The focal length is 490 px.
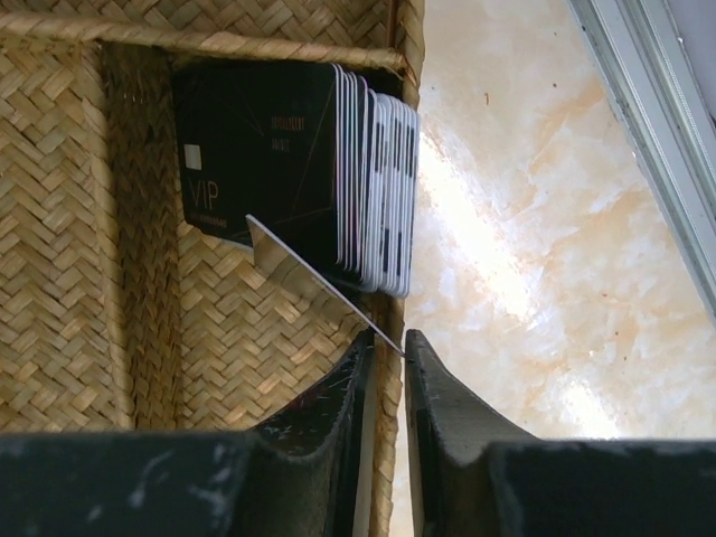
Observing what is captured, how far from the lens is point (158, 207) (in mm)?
171

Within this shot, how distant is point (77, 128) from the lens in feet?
0.603

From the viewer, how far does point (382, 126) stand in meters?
0.126

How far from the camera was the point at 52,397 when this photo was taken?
21.3 centimetres

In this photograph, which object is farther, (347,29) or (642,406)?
(642,406)

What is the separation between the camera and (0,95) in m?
0.178

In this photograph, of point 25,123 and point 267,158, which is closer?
point 267,158

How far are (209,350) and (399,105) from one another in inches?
5.30

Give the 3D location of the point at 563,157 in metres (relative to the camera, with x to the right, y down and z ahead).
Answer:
(0.088, -0.048, 0.199)

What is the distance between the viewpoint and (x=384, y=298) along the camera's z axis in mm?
155

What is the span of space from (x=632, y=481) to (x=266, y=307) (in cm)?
18.5

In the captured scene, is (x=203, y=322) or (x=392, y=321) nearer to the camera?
(x=392, y=321)

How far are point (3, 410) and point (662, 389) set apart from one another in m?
0.306

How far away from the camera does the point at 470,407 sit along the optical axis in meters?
0.085

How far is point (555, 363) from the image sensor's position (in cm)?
22.8

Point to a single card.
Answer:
(299, 263)

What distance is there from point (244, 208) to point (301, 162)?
0.107ft

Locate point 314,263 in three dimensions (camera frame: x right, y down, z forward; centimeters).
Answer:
(-1.2, -0.1, 14.0)
